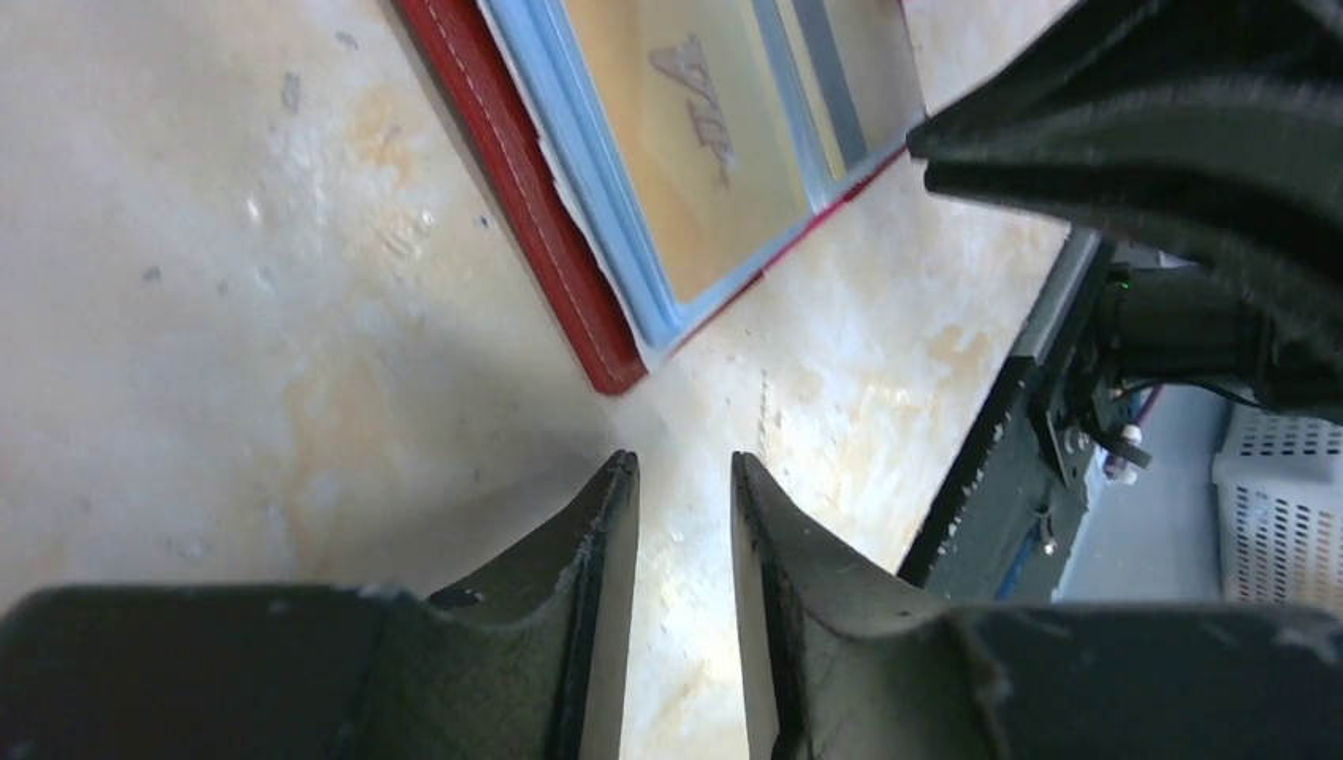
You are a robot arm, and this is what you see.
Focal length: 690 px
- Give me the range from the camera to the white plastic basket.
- 57.4 cm
